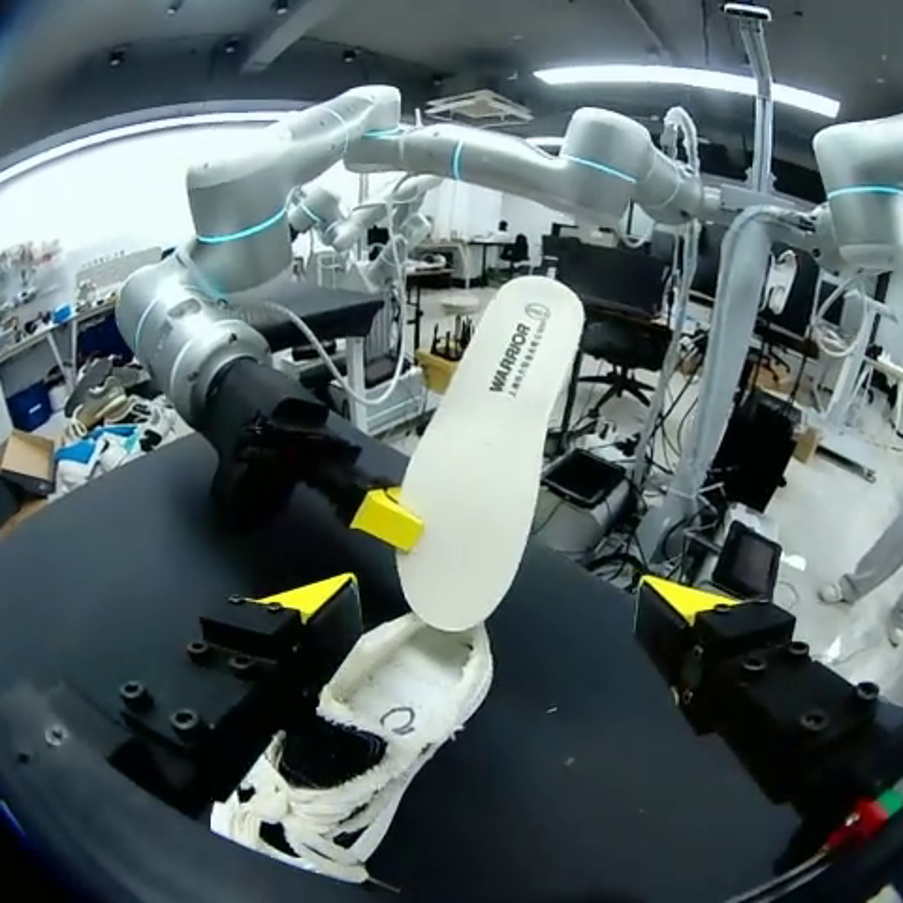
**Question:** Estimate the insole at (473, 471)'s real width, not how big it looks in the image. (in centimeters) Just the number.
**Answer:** 8

